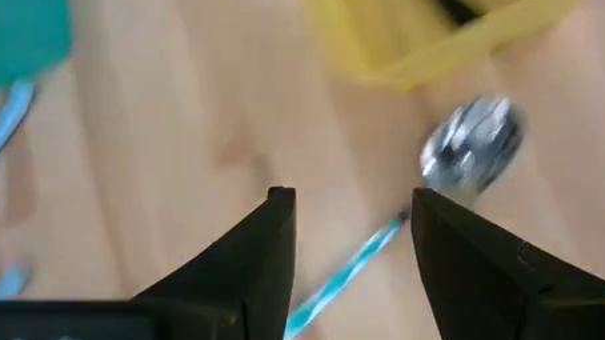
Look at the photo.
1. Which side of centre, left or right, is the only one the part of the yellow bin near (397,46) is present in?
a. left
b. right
b
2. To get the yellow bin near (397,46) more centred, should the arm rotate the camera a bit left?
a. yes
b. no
b
